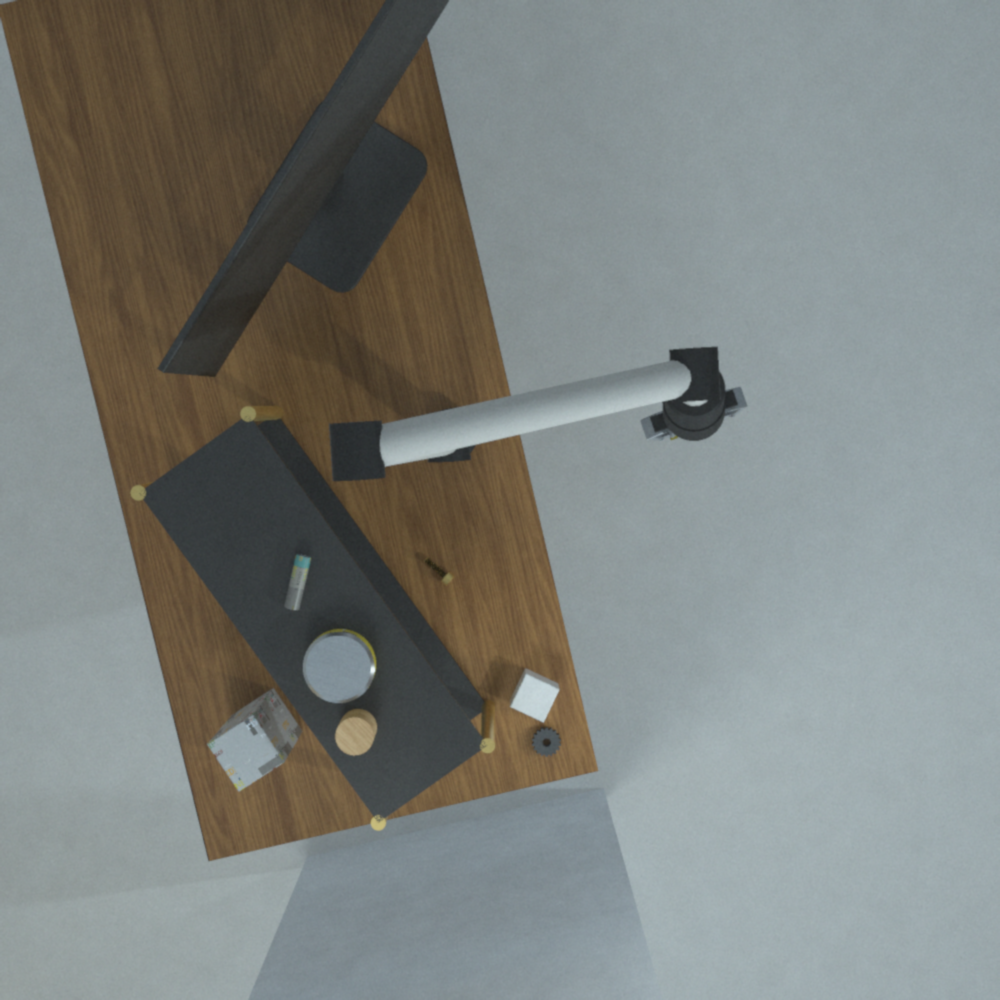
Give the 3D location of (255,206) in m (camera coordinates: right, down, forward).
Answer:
(-0.326, -0.392, 2.332)

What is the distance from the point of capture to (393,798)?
83.15 inches

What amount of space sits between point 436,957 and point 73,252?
110.0 centimetres

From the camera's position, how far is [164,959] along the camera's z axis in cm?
327.4

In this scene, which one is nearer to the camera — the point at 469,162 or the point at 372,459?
the point at 372,459

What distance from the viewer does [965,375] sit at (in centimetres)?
321.5

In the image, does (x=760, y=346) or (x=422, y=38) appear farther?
(x=760, y=346)

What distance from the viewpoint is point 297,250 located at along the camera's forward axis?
2334 mm

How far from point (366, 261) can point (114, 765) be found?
1.34 m

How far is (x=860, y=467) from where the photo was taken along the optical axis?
322.5 centimetres

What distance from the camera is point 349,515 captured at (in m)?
2.35

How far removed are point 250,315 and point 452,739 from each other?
23.36 inches

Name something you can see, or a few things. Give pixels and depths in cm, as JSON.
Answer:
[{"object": "box", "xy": [255, 739], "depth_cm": 217.7}, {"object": "monitor", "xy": [323, 185], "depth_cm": 215.0}]

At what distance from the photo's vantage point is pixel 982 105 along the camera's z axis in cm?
318.8

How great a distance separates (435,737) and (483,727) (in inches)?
3.84

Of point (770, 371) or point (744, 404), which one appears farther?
point (770, 371)

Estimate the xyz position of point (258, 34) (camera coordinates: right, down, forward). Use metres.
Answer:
(-0.322, -0.620, 2.328)

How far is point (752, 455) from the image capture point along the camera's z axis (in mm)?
3223
